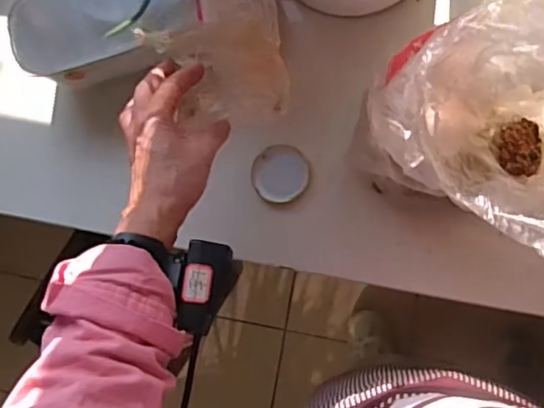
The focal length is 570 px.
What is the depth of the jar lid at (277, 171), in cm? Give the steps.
Edge pixels: (280, 144), (280, 205)
True size: about 6.8 cm
Apparent size = 205 - 144 = 61 px
Depth = focal length * true size / apparent size = 570 * 6.8 / 61 = 63.5 cm
